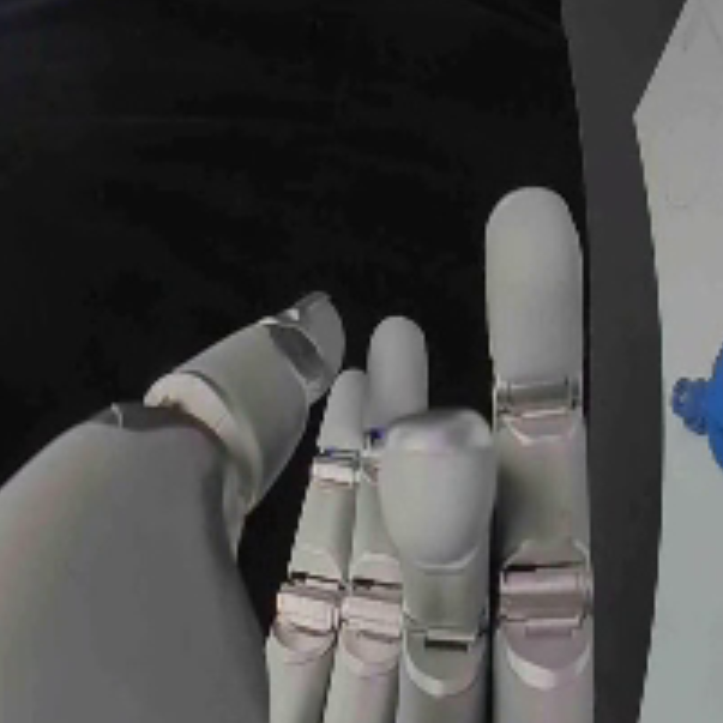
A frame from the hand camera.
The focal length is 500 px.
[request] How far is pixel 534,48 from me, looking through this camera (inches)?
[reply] 33.7 in.
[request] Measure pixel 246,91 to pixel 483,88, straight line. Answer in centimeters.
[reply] Straight line: 40.6 cm.
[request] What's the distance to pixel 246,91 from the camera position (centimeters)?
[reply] I'd say 84.3 cm.
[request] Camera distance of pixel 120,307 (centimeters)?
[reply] That's 65.6 cm.
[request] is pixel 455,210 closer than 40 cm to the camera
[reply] Nope
